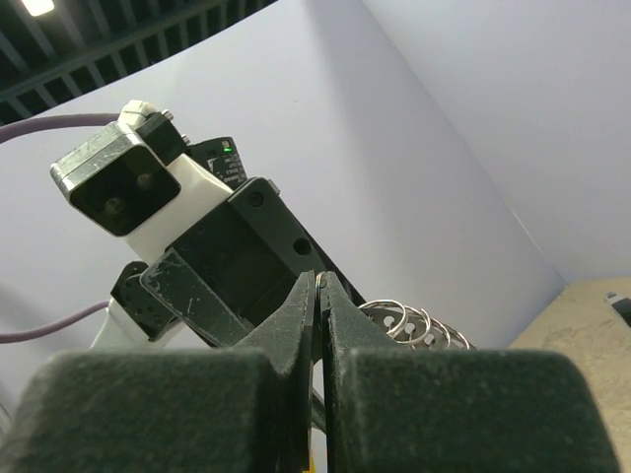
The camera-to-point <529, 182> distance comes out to 83.6 cm.
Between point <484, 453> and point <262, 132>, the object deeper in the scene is point <262, 132>.
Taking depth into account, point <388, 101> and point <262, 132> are 30.5 cm apart.
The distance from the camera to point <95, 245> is 70.8 cm.
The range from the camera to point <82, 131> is 72.8 cm.
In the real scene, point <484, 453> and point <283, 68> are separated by 90.8 cm, point to point.
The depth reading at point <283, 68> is 84.1 cm.
